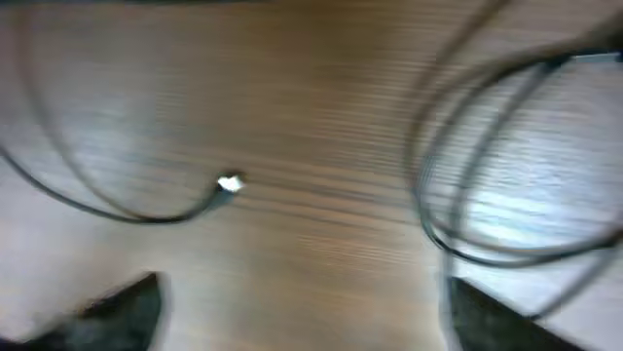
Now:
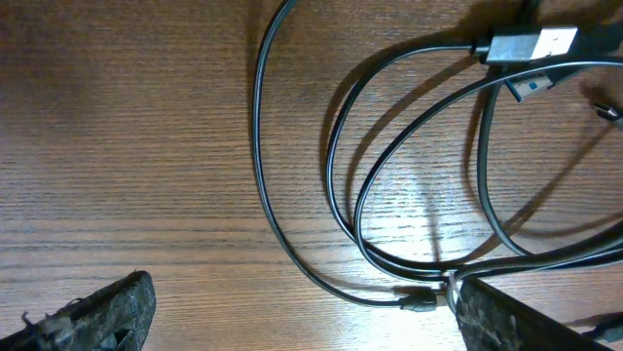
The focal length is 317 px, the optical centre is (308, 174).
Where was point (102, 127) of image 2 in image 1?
[396, 73]
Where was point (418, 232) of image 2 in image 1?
out of view
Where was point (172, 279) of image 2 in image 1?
[393, 234]
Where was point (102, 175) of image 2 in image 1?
[372, 124]
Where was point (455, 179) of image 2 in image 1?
out of view
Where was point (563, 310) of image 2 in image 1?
out of view
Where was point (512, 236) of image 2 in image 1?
out of view
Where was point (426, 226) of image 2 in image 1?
out of view
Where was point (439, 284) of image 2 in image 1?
out of view
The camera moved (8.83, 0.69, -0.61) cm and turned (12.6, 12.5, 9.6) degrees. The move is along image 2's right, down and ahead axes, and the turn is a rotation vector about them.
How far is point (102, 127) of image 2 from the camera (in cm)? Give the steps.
Same point in image 1: (396, 73)
Lens distortion: small
Without the rotation = (396, 73) rotated by (-12.6, -12.5, -9.6) degrees = (311, 141)
Disparity in x = 311 − 102 = 209 px
Pixels from centre = 311 − 308 = 3 px
Depth = (focal length × move right − pixels from centre × move ahead) ÷ disparity = (317 × 8.83 − 3 × (-0.61)) ÷ 209 = (2799.11 − (-1.83)) ÷ 209 = 2800.94 ÷ 209 = 13.4 cm
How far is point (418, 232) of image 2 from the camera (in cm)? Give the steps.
Same point in image 1: out of view, so can't triangulate
Estimated depth ≈ 16.7 cm
